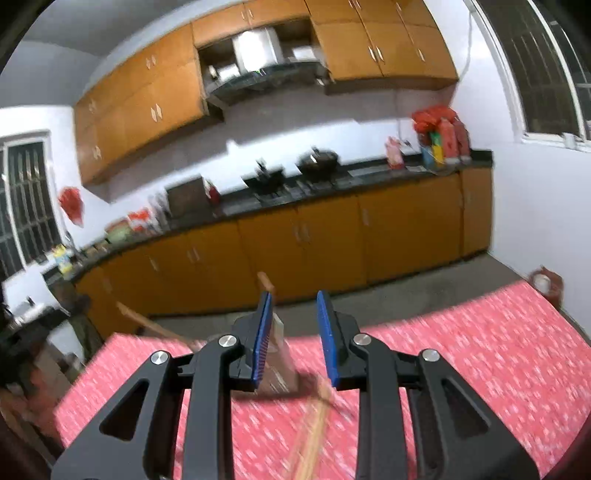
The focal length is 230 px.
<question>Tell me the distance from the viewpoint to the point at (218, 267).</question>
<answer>About 151.6 centimetres</answer>
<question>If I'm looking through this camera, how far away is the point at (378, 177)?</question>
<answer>About 140.3 centimetres</answer>
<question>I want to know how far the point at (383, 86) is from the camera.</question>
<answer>About 145.9 centimetres</answer>
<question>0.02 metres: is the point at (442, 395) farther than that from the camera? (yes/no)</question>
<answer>Yes</answer>
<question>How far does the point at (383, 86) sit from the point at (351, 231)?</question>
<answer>About 126.0 centimetres</answer>
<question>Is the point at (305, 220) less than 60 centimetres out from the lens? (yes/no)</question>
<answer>No</answer>
